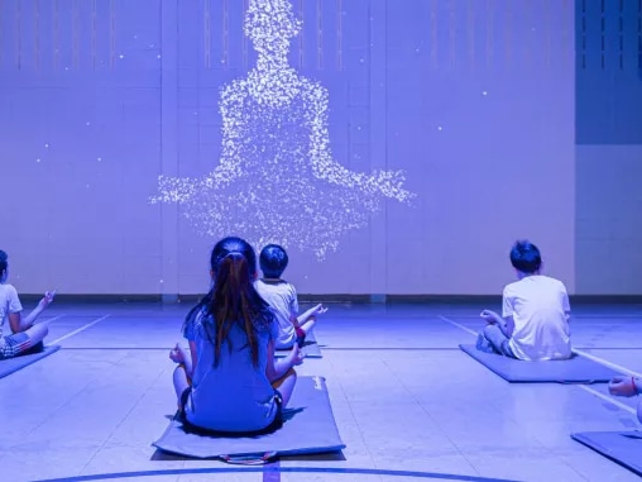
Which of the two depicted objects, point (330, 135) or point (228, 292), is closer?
point (228, 292)

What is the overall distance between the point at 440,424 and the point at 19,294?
809 cm

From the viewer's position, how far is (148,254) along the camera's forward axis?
11.0 metres

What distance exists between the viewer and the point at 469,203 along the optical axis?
11152mm

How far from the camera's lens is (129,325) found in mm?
8249

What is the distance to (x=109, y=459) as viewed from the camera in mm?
3332

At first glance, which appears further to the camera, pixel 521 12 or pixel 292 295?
pixel 521 12

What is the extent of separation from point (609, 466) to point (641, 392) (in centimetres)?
33

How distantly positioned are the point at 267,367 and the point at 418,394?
1.52m

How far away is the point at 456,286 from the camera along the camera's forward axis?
11173 mm

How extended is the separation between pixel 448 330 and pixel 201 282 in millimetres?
4057

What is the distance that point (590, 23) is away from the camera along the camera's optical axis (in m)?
11.1

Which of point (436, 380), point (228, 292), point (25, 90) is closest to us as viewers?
point (228, 292)

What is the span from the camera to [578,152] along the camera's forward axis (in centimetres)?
1115

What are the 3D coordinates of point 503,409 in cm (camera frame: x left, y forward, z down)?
(-93, 442, 86)

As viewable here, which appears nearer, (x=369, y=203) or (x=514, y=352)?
(x=514, y=352)

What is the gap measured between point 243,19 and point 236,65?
0.59m

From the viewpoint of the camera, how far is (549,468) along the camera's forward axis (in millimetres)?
3316

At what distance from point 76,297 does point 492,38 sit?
20.7 ft

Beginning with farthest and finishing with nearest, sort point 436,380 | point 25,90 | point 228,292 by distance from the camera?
point 25,90 > point 436,380 > point 228,292

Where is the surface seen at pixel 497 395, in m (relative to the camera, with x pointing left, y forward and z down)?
(-0.97, 4.78, 0.85)

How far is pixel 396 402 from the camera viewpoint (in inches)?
180

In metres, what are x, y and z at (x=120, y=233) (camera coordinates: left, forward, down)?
(2.59, 10.93, -0.10)
